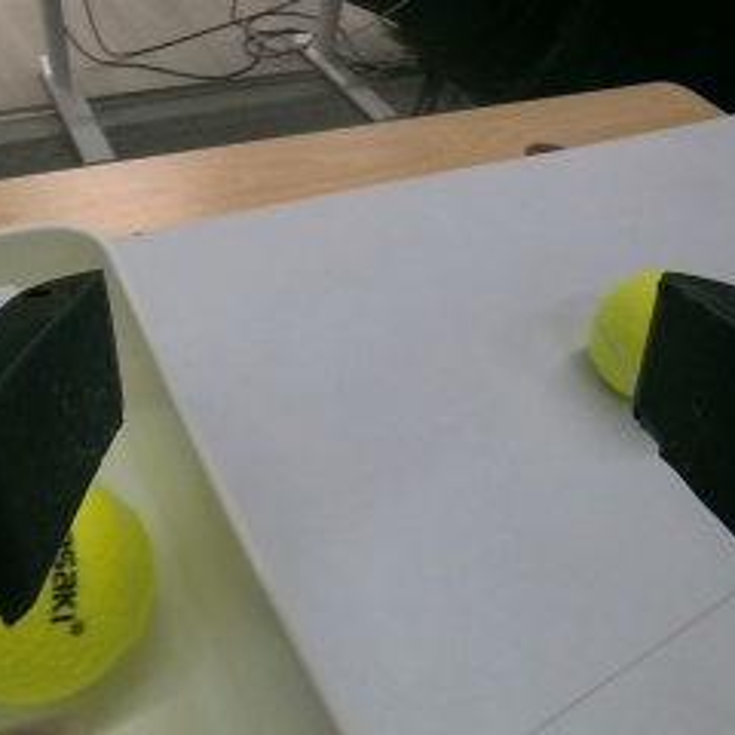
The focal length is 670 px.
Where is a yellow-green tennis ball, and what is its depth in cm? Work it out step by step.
Location: (623, 316)
Edges: (607, 385), (632, 278)
Apparent span = √((632 - 607)² + (385 - 278)²) = 110 px
Actual span ≈ 5.3 cm
Depth = focal length × actual span / apparent span = 670 × 5.3 / 110 = 32.3 cm
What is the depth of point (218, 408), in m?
0.30
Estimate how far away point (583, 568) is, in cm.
27.4
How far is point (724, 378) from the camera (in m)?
0.08
